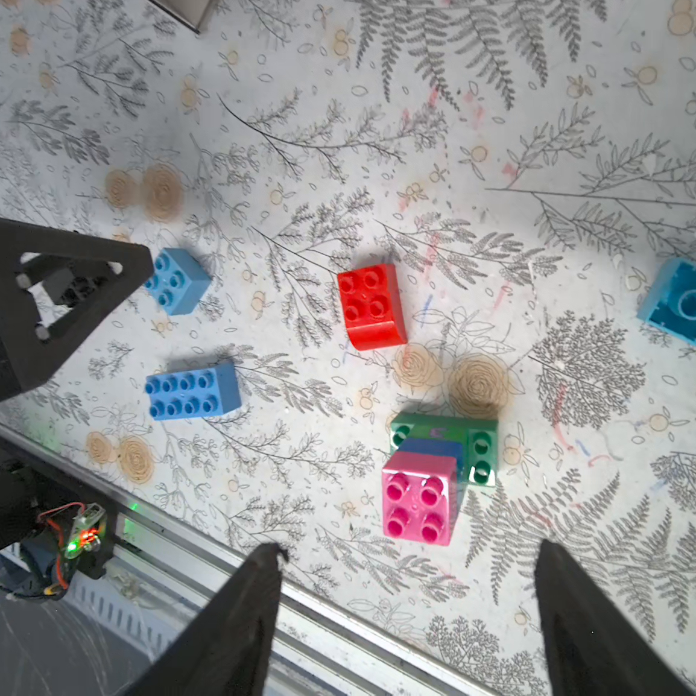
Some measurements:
Which way would a fan aimed from the pink studded plastic brick seen at [420, 478] at the light blue brick seen at [178, 284] push the air, left or right as seen by the camera?
Left.

Suppose two grippers wait at opposite side edges of the image. Which one, left or right, has the longer reach to the light blue brick seen at [178, 284]?
Right.

